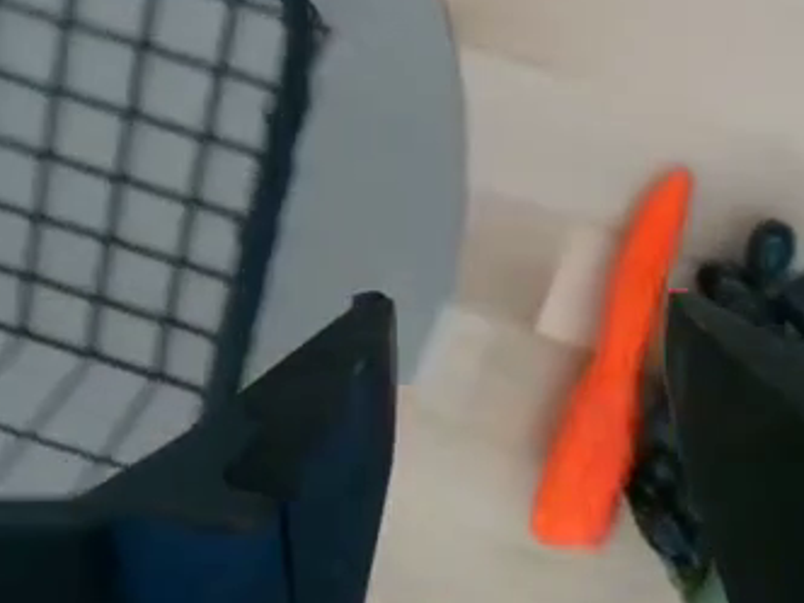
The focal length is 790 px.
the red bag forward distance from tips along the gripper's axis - Red bag not found.
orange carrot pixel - <613, 398>
